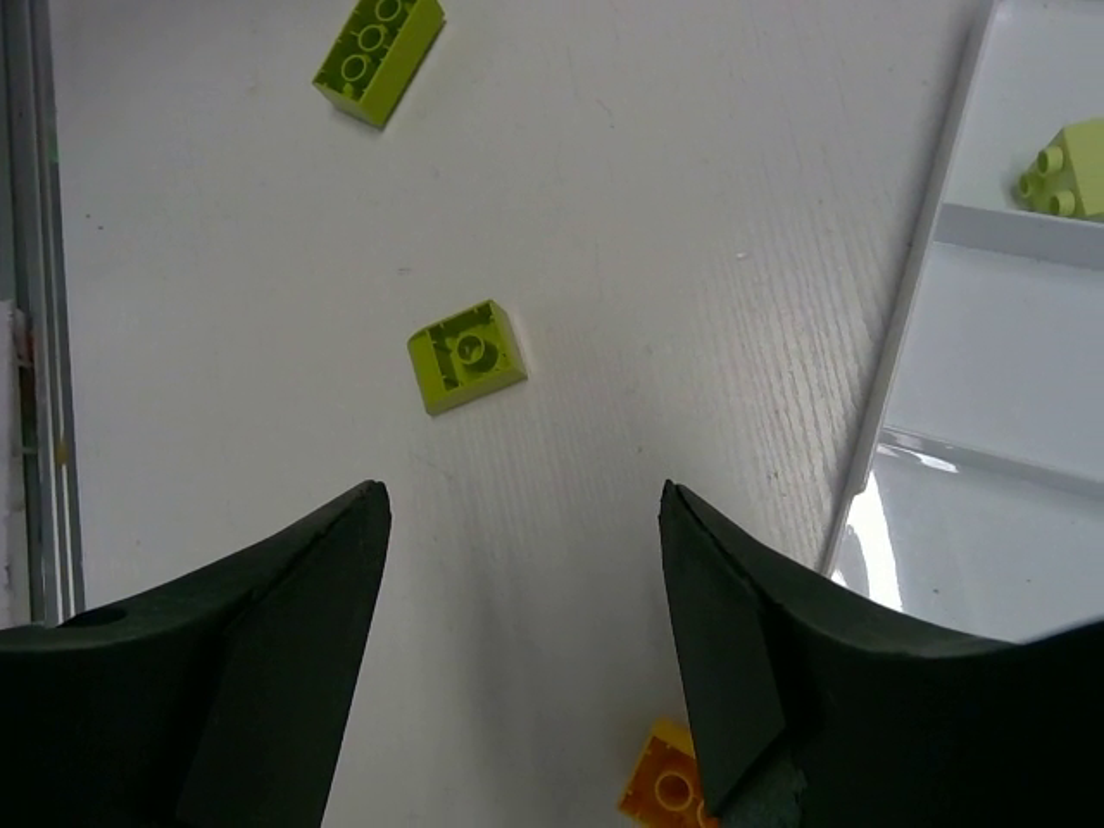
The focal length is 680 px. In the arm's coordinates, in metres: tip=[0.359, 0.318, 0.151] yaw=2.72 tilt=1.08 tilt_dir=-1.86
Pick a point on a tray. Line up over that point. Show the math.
Tray: at (1001, 363)
Going straight down, the gripper lands at: (613, 520)
Error right in the image ~ 0.144 m
Error up in the image ~ 0.055 m
Image right, in the arm's axes = (cos(yaw), sin(yaw)) = (cos(2.72), sin(2.72)) = (-0.912, 0.409)
Image up, in the arm's axes = (-sin(yaw), cos(yaw)) = (-0.409, -0.912)
Move = error right * image right + error up * image up = 0.144 * (-0.912, 0.409) + 0.055 * (-0.409, -0.912) = (-0.154, 0.009) m
Target = tip + move = (0.359, 0.318) + (-0.154, 0.009) = (0.205, 0.327) m
Distance to move = sqrt((-0.154)**2 + 0.009**2) = 0.154 m
Lined up before moving (within 0.02 m)? 0.154 >= 0.02, so no
